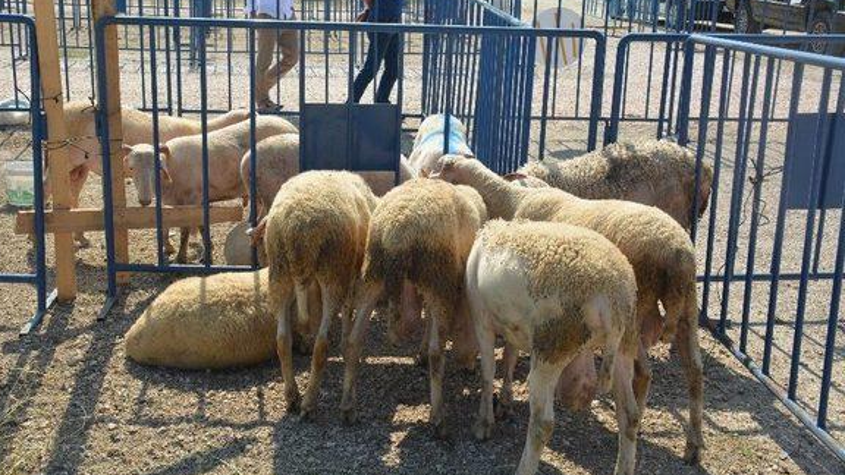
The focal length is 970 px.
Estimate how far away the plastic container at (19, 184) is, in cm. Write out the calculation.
Endpoints: (18, 160), (20, 209)
Physical size ≈ 39.4 cm
Apparent size = √((20 - 18)² + (209 - 160)²) = 49 px
Depth = focal length × physical size / apparent size = 970 × 39.4 / 49 = 780.0 cm
